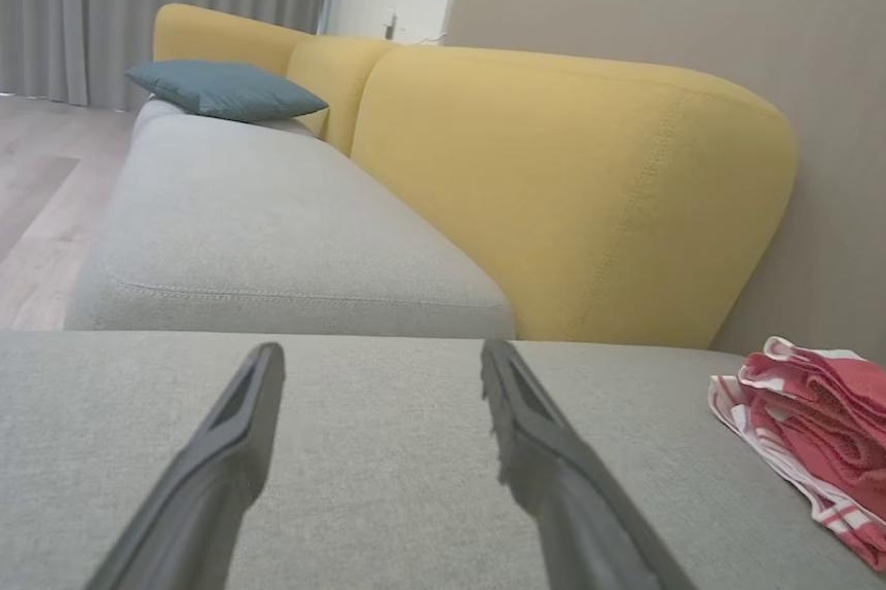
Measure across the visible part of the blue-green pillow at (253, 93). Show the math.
Actual size ≈ 65.9 cm
Edges: (126, 75), (327, 104)
Size in the image = √((327 - 126)² + (104 - 75)²) = 203 px
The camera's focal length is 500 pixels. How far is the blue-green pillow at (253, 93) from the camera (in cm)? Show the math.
Distance = focal length × actual size / size in the image = 500 × 65.9 / 203 = 162.3 cm
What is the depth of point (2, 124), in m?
2.266
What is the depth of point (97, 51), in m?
3.036
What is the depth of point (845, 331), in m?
0.655
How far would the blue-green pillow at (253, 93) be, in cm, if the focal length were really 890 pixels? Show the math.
Distance = focal length × actual size / size in the image = 890 × 65.9 / 203 = 288.9 cm
